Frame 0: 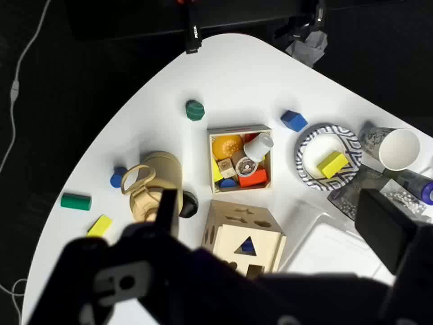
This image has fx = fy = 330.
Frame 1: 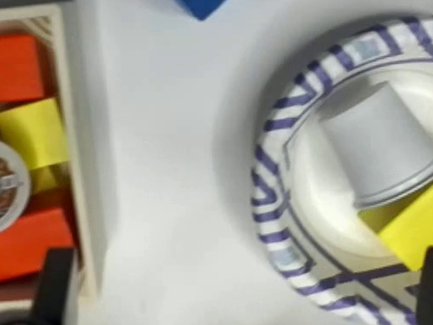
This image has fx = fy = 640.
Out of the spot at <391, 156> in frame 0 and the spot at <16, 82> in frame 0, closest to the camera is the spot at <391, 156> in frame 0.
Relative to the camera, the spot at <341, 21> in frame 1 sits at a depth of 33 cm.
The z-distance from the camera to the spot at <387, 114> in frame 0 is 78 cm.
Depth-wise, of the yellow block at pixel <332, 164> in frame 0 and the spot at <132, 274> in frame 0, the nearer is the spot at <132, 274> in frame 0.
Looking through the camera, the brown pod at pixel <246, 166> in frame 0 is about 71 cm away.
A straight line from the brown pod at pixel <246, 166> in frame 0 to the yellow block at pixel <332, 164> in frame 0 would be 21 cm long.
